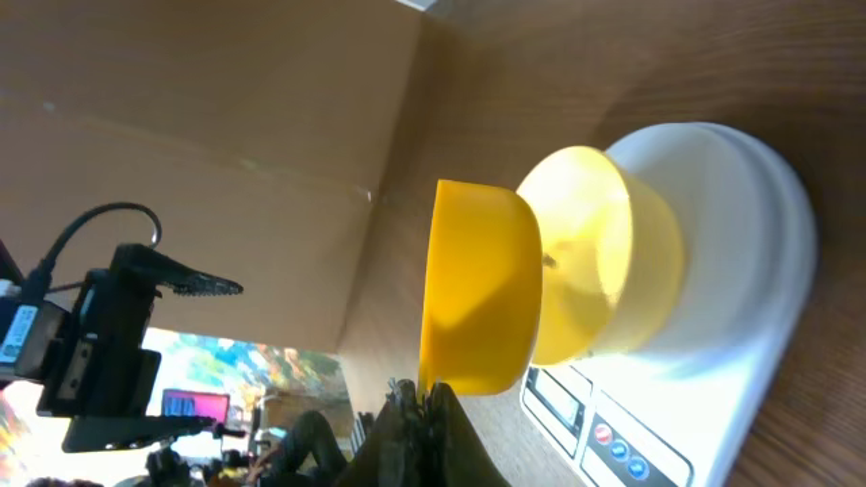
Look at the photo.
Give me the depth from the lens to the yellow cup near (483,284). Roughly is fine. 0.11 meters
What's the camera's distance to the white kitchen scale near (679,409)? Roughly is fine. 0.21 meters
